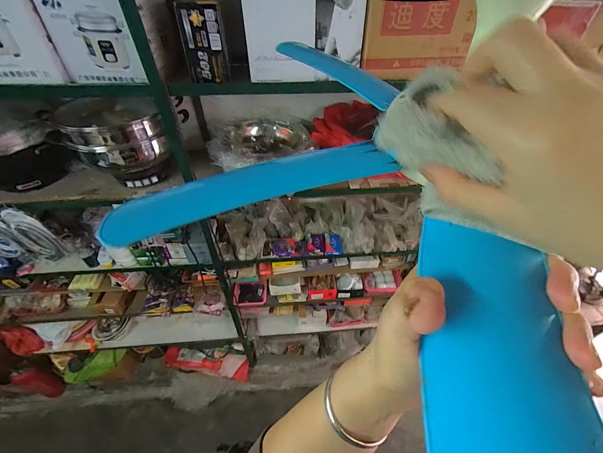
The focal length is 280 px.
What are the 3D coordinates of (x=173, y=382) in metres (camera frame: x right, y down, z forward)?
(-1.023, 1.251, 2.247)

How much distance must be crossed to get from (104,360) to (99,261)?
1.251 m

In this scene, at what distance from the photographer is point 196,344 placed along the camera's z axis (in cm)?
217.8

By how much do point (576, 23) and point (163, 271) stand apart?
1831 millimetres

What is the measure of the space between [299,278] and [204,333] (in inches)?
35.59

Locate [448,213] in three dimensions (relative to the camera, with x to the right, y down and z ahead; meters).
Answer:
(0.093, -0.008, 0.174)

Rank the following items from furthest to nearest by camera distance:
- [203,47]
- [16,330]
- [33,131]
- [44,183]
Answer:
[16,330], [44,183], [33,131], [203,47]

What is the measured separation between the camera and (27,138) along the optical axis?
3.370 ft

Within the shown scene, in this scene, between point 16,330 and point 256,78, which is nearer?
point 256,78

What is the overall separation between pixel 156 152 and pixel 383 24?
0.893 meters

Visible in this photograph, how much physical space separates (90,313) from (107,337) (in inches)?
12.69

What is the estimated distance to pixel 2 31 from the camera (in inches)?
32.00

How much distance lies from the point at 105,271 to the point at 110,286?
201mm

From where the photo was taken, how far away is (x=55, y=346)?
6.305 feet

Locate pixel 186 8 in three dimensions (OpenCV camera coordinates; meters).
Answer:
(-0.319, -0.605, 0.777)

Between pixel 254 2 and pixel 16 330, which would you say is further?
pixel 16 330

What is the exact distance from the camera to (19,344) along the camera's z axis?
1966 mm

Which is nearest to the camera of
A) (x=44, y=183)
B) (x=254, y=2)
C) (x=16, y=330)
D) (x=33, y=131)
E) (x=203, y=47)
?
(x=254, y=2)

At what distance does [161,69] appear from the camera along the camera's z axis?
0.898 meters

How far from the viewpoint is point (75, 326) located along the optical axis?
1.936 m

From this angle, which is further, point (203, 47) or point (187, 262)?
point (187, 262)

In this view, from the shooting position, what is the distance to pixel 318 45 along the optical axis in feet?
2.657

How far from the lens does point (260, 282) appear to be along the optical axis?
1649 millimetres
